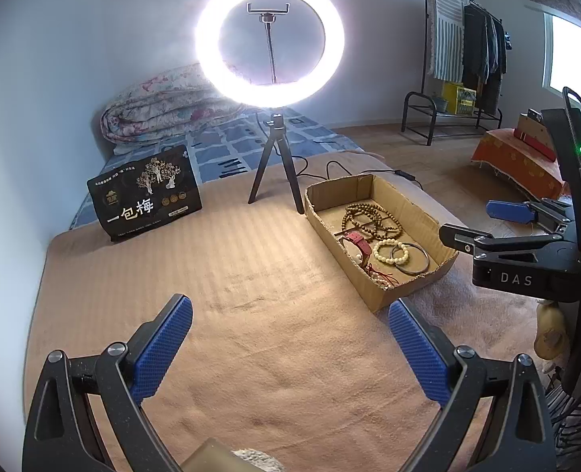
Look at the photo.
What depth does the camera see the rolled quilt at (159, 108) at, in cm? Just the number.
88.2
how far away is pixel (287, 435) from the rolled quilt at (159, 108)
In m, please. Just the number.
1.189
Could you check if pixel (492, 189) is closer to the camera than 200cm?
yes
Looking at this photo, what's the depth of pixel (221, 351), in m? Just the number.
0.288
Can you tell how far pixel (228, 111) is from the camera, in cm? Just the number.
104.8
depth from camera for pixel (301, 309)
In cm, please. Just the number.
33.4
